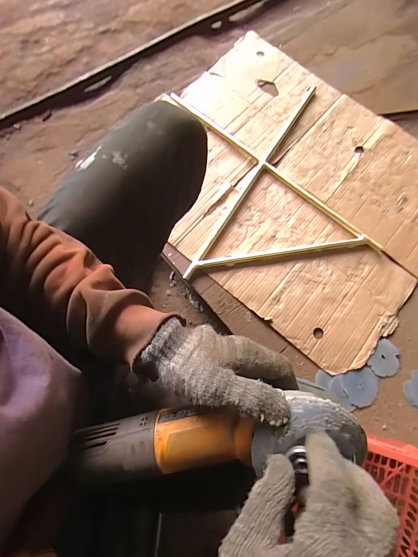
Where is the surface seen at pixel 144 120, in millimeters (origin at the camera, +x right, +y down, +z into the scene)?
(-82, -207, 399)

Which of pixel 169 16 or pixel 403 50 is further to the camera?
pixel 169 16

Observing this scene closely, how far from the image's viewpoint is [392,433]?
1.844ft

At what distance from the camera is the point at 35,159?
0.781 metres

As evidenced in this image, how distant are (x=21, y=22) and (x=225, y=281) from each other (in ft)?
3.064

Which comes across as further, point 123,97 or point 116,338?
point 123,97

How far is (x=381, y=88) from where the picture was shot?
2.557 ft

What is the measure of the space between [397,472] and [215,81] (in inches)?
39.79

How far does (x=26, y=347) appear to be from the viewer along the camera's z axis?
219mm

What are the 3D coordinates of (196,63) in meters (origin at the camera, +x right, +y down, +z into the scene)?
(-0.028, -0.604, 0.839)

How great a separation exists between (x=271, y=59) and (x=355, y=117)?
0.926 feet

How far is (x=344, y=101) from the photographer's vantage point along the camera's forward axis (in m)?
0.770

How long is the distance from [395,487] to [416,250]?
0.524 meters

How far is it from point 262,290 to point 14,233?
18.80 inches

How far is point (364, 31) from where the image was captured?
2.679 ft

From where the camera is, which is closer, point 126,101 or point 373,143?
point 373,143

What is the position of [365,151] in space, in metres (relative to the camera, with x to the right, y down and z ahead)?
(0.414, -0.331, 0.727)

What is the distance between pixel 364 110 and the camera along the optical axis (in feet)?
2.488

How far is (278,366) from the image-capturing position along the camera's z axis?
0.290 m

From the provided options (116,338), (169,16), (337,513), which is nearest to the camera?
(337,513)

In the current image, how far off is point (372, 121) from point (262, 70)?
13.01 inches

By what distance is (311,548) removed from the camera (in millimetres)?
159

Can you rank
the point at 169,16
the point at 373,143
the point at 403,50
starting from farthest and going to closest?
the point at 169,16
the point at 403,50
the point at 373,143
